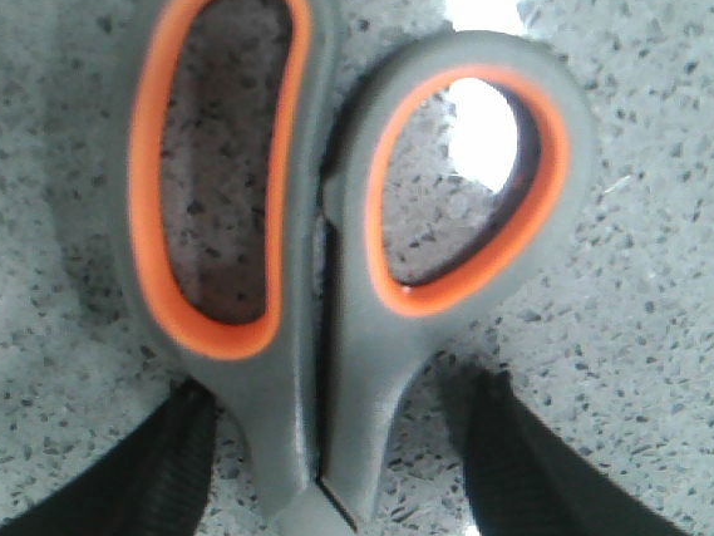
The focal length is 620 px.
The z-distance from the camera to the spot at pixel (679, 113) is 0.11 m.
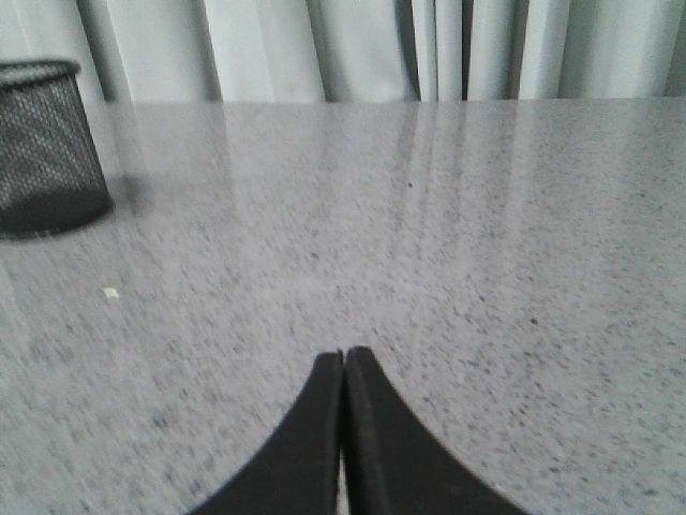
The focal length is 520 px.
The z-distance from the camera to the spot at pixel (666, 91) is 0.59 m.
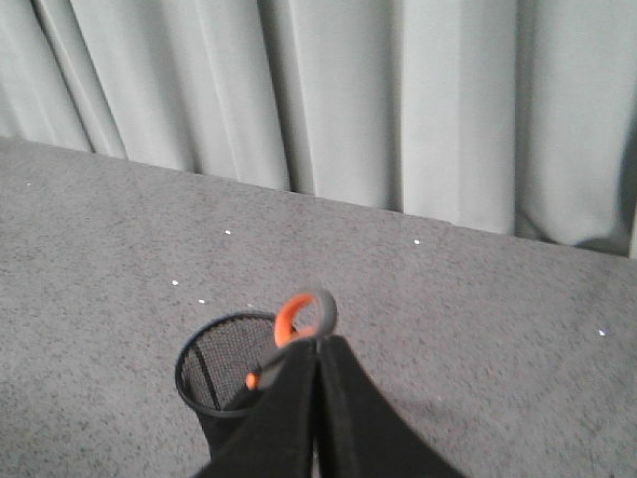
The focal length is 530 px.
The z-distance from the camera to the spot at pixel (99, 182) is 0.75 m.
